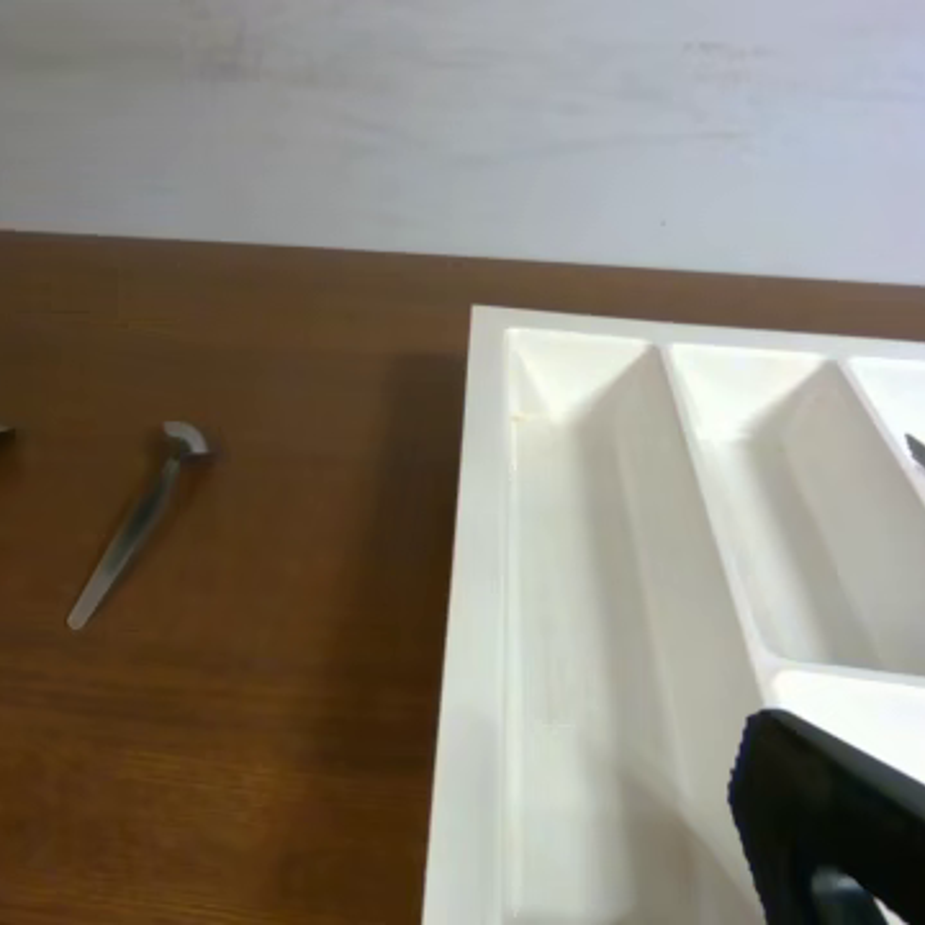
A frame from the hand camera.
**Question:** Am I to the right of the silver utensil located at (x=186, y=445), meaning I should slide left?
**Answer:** yep

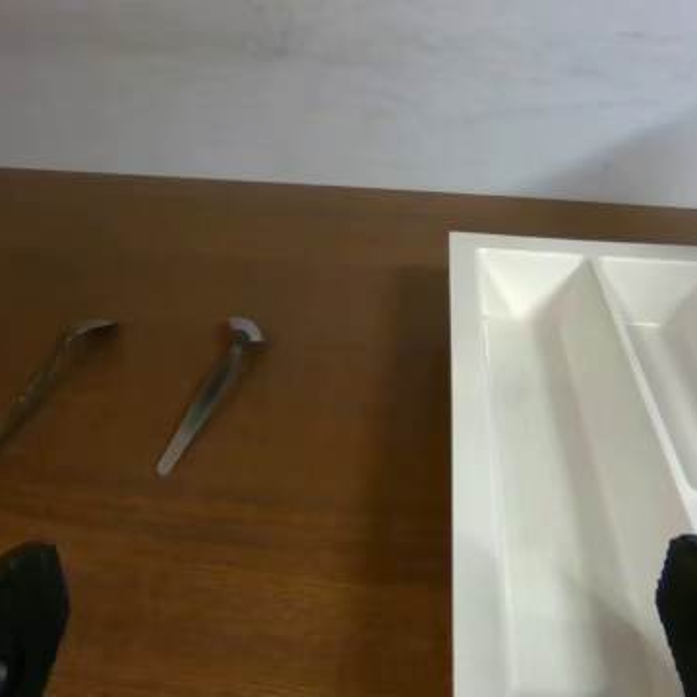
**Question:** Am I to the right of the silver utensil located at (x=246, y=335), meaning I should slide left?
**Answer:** yep

